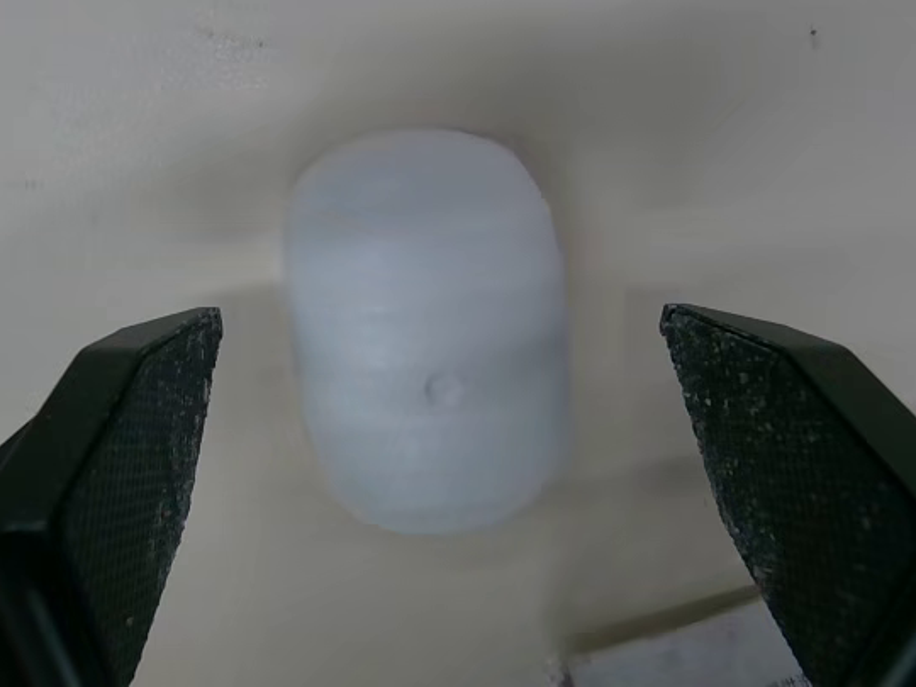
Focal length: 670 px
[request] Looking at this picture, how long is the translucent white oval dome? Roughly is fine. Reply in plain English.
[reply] Along its longest axis, the translucent white oval dome measures 2 inches.
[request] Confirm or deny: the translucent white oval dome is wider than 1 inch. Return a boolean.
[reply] True
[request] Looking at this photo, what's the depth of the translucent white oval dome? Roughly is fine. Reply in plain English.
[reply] The range from the camera to the translucent white oval dome is 3 inches.
